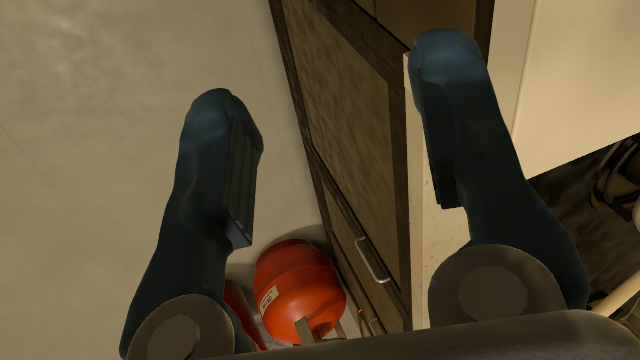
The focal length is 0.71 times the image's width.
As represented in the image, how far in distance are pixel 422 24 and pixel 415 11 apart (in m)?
0.01

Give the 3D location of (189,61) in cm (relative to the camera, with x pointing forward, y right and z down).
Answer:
(109.4, -31.3, -28.4)

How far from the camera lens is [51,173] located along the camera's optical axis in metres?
1.15

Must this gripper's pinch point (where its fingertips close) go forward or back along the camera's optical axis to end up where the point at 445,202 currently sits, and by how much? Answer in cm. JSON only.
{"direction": "back", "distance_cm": 2.7}

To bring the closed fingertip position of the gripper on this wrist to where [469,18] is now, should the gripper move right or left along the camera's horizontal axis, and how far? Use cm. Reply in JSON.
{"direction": "right", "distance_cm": 11.0}

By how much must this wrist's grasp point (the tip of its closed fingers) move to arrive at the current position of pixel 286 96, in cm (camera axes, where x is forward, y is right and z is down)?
(113.4, -9.5, -20.8)

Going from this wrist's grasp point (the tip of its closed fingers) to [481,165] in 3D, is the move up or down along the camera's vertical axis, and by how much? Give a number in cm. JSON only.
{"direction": "down", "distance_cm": 1.9}

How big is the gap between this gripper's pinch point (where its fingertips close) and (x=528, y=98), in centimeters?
23.6

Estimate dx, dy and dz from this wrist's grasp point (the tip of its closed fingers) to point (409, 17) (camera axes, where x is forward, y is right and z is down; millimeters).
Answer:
(312, 82, -133)

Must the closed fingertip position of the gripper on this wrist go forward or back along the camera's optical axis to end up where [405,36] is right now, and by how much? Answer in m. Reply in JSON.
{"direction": "forward", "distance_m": 0.335}

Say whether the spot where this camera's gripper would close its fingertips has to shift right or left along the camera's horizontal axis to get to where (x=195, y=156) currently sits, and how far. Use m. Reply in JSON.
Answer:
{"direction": "left", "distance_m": 0.032}

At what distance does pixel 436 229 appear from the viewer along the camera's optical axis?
2.011 ft

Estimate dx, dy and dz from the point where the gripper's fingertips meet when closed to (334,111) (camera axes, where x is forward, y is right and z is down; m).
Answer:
(0.757, 0.025, -0.110)

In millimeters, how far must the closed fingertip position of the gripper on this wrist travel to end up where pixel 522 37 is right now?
216

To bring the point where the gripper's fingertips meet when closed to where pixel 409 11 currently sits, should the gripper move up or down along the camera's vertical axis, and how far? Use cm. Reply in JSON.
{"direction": "up", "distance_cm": 13.7}

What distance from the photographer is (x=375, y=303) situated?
124.9cm

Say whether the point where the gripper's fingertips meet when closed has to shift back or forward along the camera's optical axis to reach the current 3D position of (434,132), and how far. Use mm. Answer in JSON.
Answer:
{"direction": "back", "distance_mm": 32}

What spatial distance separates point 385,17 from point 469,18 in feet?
0.52

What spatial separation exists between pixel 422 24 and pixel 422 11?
1.2 centimetres

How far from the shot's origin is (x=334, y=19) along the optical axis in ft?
2.14
